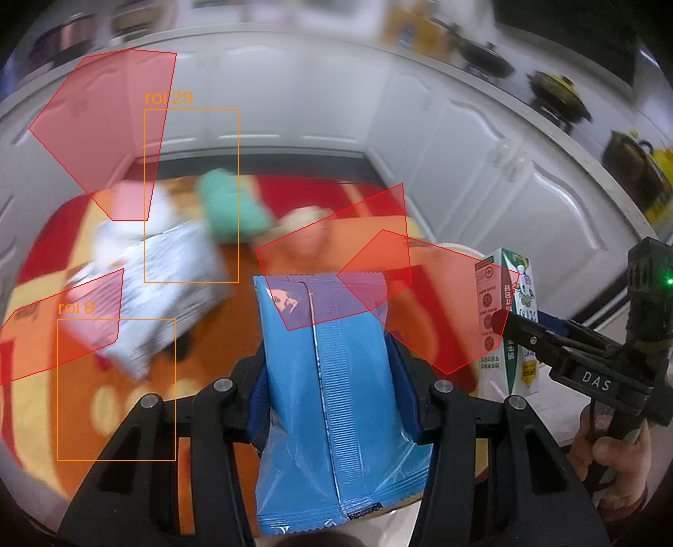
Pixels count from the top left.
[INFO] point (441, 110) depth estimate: 81 centimetres
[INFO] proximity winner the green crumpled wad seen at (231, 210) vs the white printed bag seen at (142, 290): the white printed bag
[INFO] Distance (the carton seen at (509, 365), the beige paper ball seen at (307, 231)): 21 centimetres
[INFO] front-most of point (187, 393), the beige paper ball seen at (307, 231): point (187, 393)
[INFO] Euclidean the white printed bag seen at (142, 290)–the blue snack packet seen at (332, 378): 15 centimetres
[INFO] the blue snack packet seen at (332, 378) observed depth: 9 centimetres
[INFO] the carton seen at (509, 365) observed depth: 14 centimetres
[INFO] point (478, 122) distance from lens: 66 centimetres
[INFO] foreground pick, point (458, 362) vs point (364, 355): point (364, 355)
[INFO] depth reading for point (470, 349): 24 centimetres
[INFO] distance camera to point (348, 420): 8 centimetres
